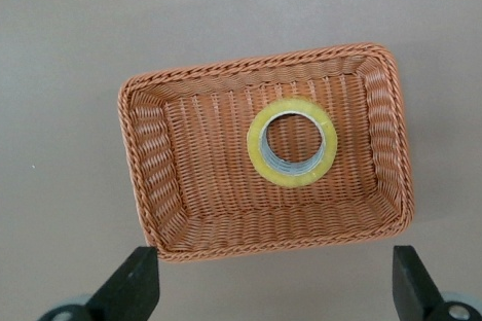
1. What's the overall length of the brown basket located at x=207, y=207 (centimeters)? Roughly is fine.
I'd put the brown basket located at x=207, y=207 at 34 cm.
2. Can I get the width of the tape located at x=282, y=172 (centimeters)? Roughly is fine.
I'd estimate 11 cm.
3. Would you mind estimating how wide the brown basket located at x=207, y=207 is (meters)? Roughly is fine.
Just about 0.24 m.
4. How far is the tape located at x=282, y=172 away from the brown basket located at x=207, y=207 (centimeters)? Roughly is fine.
Somewhere around 13 cm.
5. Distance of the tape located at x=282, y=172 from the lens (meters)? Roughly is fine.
It's 0.51 m away.
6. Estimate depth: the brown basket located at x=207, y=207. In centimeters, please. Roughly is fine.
I'd estimate 56 cm.
